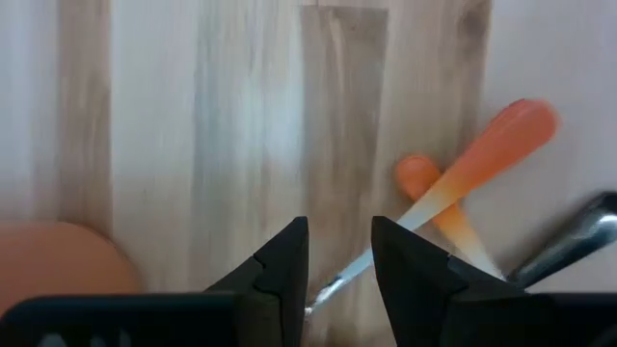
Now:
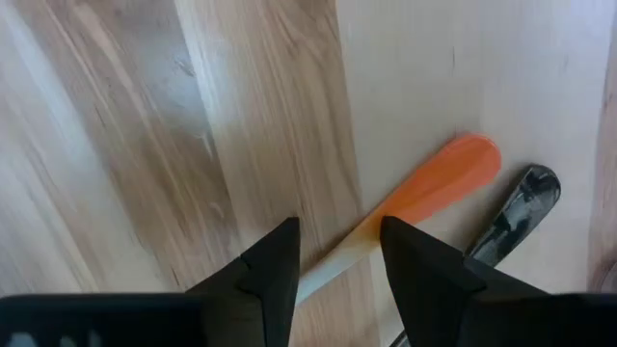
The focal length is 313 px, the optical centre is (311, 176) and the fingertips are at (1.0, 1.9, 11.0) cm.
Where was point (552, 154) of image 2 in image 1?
out of view
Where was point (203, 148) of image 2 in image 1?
[370, 120]
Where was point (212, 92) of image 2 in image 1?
[390, 85]
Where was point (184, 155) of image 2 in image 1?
[356, 123]
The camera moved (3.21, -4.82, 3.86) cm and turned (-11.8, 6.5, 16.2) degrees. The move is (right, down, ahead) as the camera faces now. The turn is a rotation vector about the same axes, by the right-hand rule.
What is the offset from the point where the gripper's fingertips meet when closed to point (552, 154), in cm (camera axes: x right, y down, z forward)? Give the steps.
Same point in image 1: out of view, so can't triangulate
Estimated depth ≈ 10.8 cm
Right of the camera = (x - centre x) * depth / focal length = (552 - 311) * 10.8 / 313 = 8.3 cm
Down from the camera = (y - centre y) * depth / focal length = (154 - 176) * 10.8 / 313 = -0.8 cm
Offset = (right, down, depth) - fingertips = (8.3, -0.8, 10.8) - (1.0, 1.9, 11.0) = (7.3, -2.7, -0.2) cm
If I closed now, would that point be between the fingertips? no
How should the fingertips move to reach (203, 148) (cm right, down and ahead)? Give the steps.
Same point in image 1: (370, 120)
Lens distortion: small
Corrected for the turn = (370, 120) rotated by (11.8, -6.5, -16.2) degrees = (309, 42)
Shift in x = 309 - 203 = 106 px
Pixels from centre = 309 - 311 = -2 px
Depth = (focal length * move right - pixels from centre * move ahead) / shift = (313 * 3.21 - (-2) * 3.86) / 106 = (1004.73 - (-7.72)) / 106 = 1012.45 / 106 = 9.6 cm
Right of the camera = (x - centre x) * depth / focal length = (203 - 311) * 9.6 / 313 = -3.3 cm
Down from the camera = (y - centre y) * depth / focal length = (148 - 176) * 9.6 / 313 = -0.9 cm
Offset = (right, down, depth) - fingertips = (-3.3, -0.9, 9.6) - (1.0, 1.9, 11.0) = (-4.3, -2.8, -1.4) cm
If I closed now, would that point be between the fingertips? no
